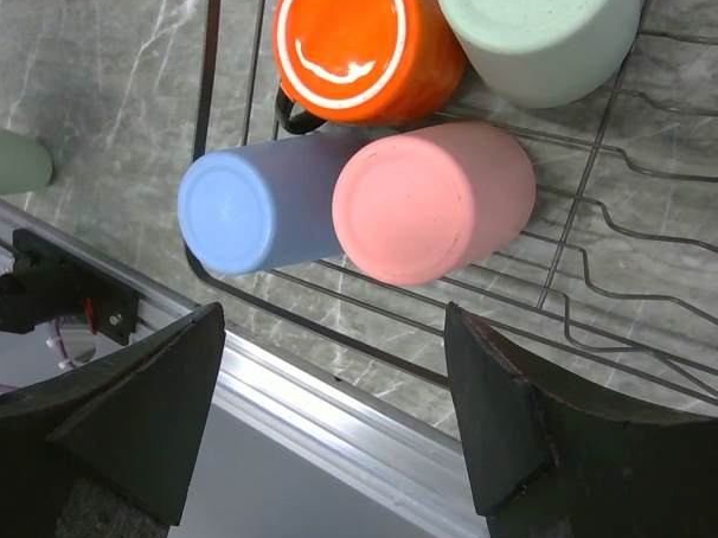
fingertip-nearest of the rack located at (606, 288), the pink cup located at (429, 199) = the pink cup
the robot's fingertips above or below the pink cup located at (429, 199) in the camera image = below
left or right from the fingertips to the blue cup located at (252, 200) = left
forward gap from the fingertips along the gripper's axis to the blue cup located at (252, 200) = 2.9 in
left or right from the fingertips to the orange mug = right
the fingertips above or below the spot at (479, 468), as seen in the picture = above
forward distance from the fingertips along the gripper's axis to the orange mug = 5.3 in
